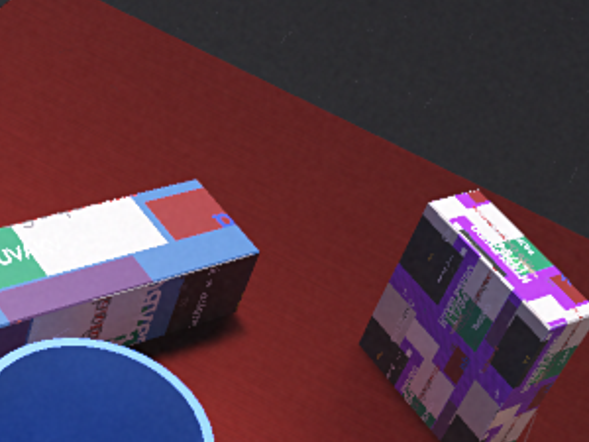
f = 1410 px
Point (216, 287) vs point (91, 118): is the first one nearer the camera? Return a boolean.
true
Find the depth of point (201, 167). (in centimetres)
66.0 centimetres
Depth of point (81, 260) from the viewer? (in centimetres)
53.5 centimetres
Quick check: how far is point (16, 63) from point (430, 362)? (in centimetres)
25.5 centimetres
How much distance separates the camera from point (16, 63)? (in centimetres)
67.7 centimetres
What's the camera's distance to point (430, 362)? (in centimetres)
56.9 centimetres
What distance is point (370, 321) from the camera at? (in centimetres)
59.3 centimetres
